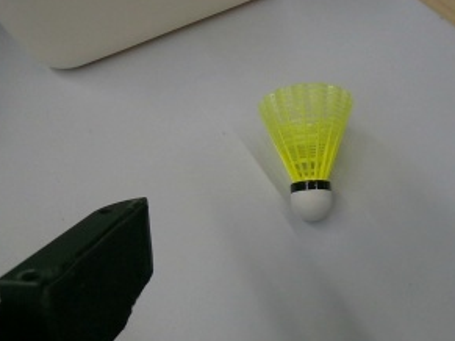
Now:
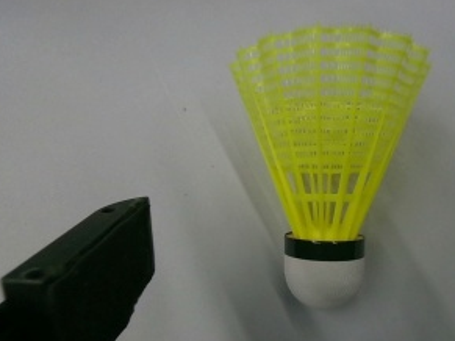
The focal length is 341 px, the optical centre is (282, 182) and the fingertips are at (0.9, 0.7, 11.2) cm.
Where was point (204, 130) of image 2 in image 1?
[237, 144]
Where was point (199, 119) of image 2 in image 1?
[233, 138]
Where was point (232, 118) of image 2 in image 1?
[253, 136]
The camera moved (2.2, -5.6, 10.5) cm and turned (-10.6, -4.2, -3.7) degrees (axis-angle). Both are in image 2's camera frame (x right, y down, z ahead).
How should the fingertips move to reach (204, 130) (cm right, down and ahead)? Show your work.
In image 1: (237, 144)
Lens distortion: small
Without the rotation = (237, 144) rotated by (10.6, 4.2, 3.7) degrees = (266, 76)
Disparity in x = 266 - 204 = 62 px
Pixels from centre = 266 - 282 = -16 px
Depth = (focal length · move right - pixels from centre · move ahead) / disparity = (341 · 2.2 - (-16) · 10.5) / 62 = (750.2 - (-168)) / 62 = 918.2 / 62 = 14.8 cm
Right of the camera = (x - centre x) · depth / focal length = (204 - 282) · 14.8 / 341 = -3.4 cm
Down from the camera = (y - centre y) · depth / focal length = (130 - 182) · 14.8 / 341 = -2.3 cm
From the fingertips = (right, down, depth) - fingertips = (-3.4, -2.3, 14.8) - (0.9, 0.7, 11.2) = (-4.3, -3.0, 3.6) cm
Between the fingers? no
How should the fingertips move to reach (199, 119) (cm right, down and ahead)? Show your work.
In image 1: (233, 138)
Lens distortion: small
Without the rotation = (233, 138) rotated by (10.6, 4.2, 3.7) degrees = (262, 70)
Disparity in x = 262 - 199 = 63 px
Pixels from centre = 262 - 282 = -20 px
Depth = (focal length · move right - pixels from centre · move ahead) / disparity = (341 · 2.2 - (-20) · 10.5) / 63 = (750.2 - (-210)) / 63 = 960.2 / 63 = 15.2 cm
Right of the camera = (x - centre x) · depth / focal length = (199 - 282) · 15.2 / 341 = -3.7 cm
Down from the camera = (y - centre y) · depth / focal length = (119 - 182) · 15.2 / 341 = -2.8 cm
From the fingertips = (right, down, depth) - fingertips = (-3.7, -2.8, 15.2) - (0.9, 0.7, 11.2) = (-4.6, -3.5, 4.0) cm
Between the fingers? no
